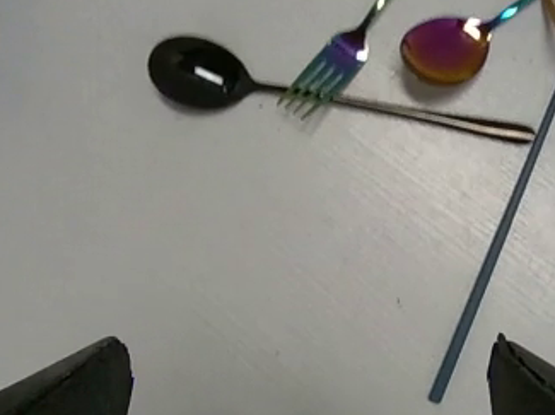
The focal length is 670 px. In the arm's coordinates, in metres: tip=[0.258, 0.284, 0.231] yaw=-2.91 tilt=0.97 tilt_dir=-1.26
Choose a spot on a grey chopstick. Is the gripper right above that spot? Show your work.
Grey chopstick: at (499, 238)
Where the gripper would land: (369, 342)
Error right in the image ≈ 0.069 m
Error up in the image ≈ 0.056 m
Image right, in the arm's axes = (cos(yaw), sin(yaw)) = (cos(-2.91), sin(-2.91)) = (-0.973, -0.230)
Image up, in the arm's axes = (-sin(yaw), cos(yaw)) = (0.230, -0.973)
Move = error right × image right + error up × image up = 0.069 × (-0.973, -0.230) + 0.056 × (0.230, -0.973) = (-0.054, -0.070) m
New position = tip + move = (0.258, 0.284) + (-0.054, -0.070) = (0.204, 0.214) m
Length of the move = √((-0.054)² + (-0.070)²) = 0.088 m
Lined up (within 0.02 m)? 0.088 ≥ 0.02, so no
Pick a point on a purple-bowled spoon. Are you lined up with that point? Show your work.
Purple-bowled spoon: at (444, 50)
Where the gripper would land: (369, 342)
Error right in the image ≈ 0.039 m
Error up in the image ≈ 0.150 m
Image right, in the arm's axes = (cos(yaw), sin(yaw)) = (cos(-2.91), sin(-2.91)) = (-0.973, -0.230)
Image up, in the arm's axes = (-sin(yaw), cos(yaw)) = (0.230, -0.973)
Move = error right × image right + error up × image up = 0.039 × (-0.973, -0.230) + 0.150 × (0.230, -0.973) = (-0.003, -0.155) m
New position = tip + move = (0.258, 0.284) + (-0.003, -0.155) = (0.255, 0.129) m
Length of the move = √((-0.003)² + (-0.155)²) = 0.155 m
Lined up (within 0.02 m)? 0.155 ≥ 0.02, so no
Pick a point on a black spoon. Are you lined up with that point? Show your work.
Black spoon: at (200, 70)
Where the gripper would land: (369, 342)
Error right in the image ≈ -0.090 m
Error up in the image ≈ 0.145 m
Image right, in the arm's axes = (cos(yaw), sin(yaw)) = (cos(-2.91), sin(-2.91)) = (-0.973, -0.230)
Image up, in the arm's axes = (-sin(yaw), cos(yaw)) = (0.230, -0.973)
Move = error right × image right + error up × image up = -0.090 × (-0.973, -0.230) + 0.145 × (0.230, -0.973) = (0.121, -0.120) m
New position = tip + move = (0.258, 0.284) + (0.121, -0.120) = (0.379, 0.164) m
Length of the move = √(0.121² + (-0.120)²) = 0.170 m
Lined up (within 0.02 m)? 0.170 ≥ 0.02, so no
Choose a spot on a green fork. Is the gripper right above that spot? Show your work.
Green fork: at (379, 7)
Where the gripper would land: (369, 342)
Error right in the image ≈ 0.005 m
Error up in the image ≈ 0.182 m
Image right, in the arm's axes = (cos(yaw), sin(yaw)) = (cos(-2.91), sin(-2.91)) = (-0.973, -0.230)
Image up, in the arm's axes = (-sin(yaw), cos(yaw)) = (0.230, -0.973)
Move = error right × image right + error up × image up = 0.005 × (-0.973, -0.230) + 0.182 × (0.230, -0.973) = (0.037, -0.178) m
New position = tip + move = (0.258, 0.284) + (0.037, -0.178) = (0.295, 0.106) m
Length of the move = √(0.037² + (-0.178)²) = 0.182 m
Lined up (within 0.02 m)? 0.182 ≥ 0.02, so no
